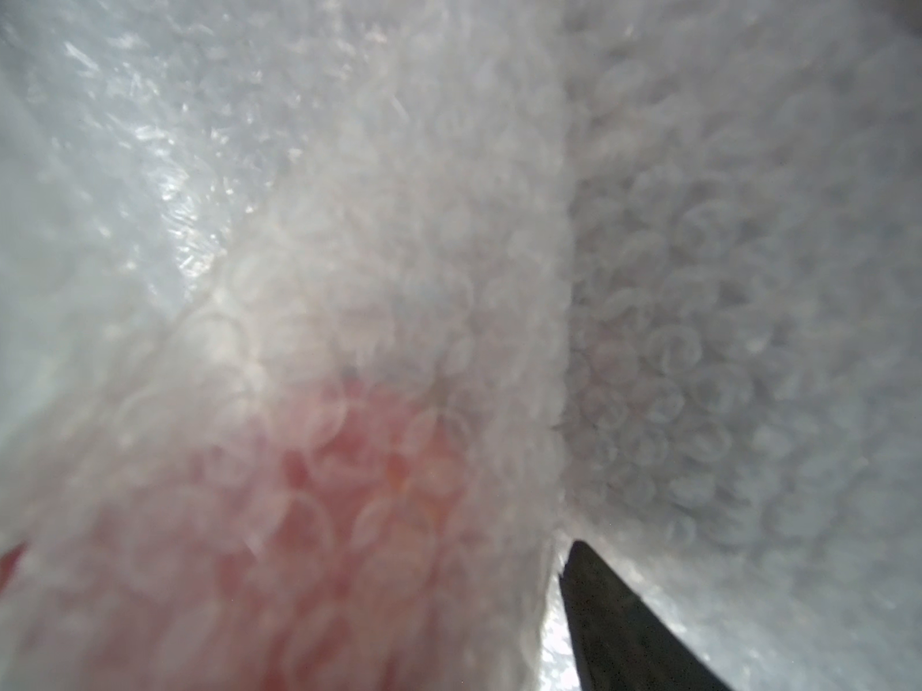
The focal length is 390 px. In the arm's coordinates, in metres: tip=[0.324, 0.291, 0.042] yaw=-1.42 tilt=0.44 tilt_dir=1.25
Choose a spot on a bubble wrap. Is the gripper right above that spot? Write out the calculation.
Bubble wrap: at (772, 473)
Where the gripper would land: (449, 497)
Offset right in the image ≈ 0.071 m
Offset up in the image ≈ 0.028 m
Image right, in the arm's axes = (cos(yaw), sin(yaw)) = (cos(-1.42), sin(-1.42)) = (0.150, -0.989)
Image up, in the arm's axes = (-sin(yaw), cos(yaw)) = (0.989, 0.150)
Move = offset right · image right + offset up · image up = 0.071 · (0.150, -0.989) + 0.028 · (0.989, 0.150) = (0.038, -0.066) m
Goal = tip + move = (0.324, 0.291) + (0.038, -0.066) = (0.362, 0.225) m
Length of the move = √(0.038² + (-0.066)²) = 0.076 m
Lined up (within 0.02 m)? 0.076 ≥ 0.02, so no
